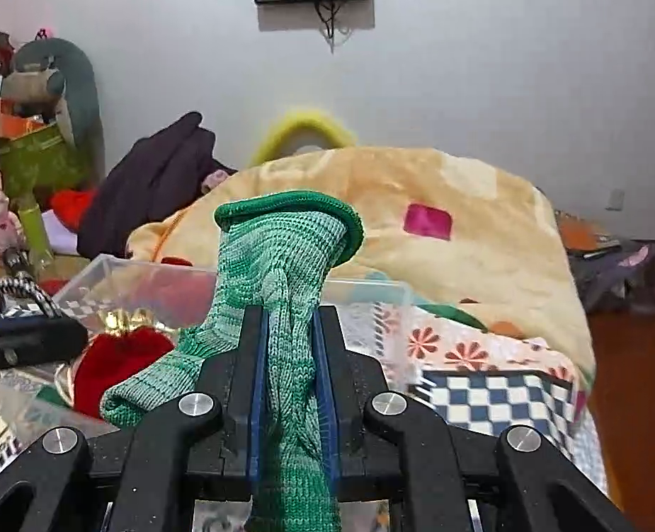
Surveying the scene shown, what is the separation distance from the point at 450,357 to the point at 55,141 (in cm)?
167.5

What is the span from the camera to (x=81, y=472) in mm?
61

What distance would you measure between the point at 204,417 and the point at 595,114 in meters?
1.741

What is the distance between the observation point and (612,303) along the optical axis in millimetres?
1269

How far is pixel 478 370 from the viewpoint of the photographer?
0.315 metres

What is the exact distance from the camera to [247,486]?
0.068 meters

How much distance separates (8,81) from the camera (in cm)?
136.8

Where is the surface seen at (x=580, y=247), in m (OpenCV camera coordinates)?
(0.848, -0.039, 1.292)

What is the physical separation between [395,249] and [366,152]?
0.273 m

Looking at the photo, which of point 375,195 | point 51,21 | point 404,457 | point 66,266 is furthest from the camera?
point 51,21

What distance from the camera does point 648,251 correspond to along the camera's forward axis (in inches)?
46.28

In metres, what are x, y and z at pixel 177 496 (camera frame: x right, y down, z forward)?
(-0.022, 0.036, 0.058)

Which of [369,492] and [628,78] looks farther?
[628,78]

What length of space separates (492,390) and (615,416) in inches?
39.55

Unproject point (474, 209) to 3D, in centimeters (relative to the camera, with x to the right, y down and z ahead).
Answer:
(26.8, -9.7, 75.8)

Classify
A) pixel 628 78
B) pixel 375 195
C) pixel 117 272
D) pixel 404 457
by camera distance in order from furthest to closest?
pixel 628 78 > pixel 375 195 > pixel 117 272 > pixel 404 457

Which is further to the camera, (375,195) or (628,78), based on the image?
(628,78)

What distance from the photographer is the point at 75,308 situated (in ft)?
0.982

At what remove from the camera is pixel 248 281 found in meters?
0.135

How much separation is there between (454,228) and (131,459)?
2.384ft

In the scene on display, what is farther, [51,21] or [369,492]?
[51,21]

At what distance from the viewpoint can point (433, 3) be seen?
1.251 m

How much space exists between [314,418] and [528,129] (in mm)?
1608
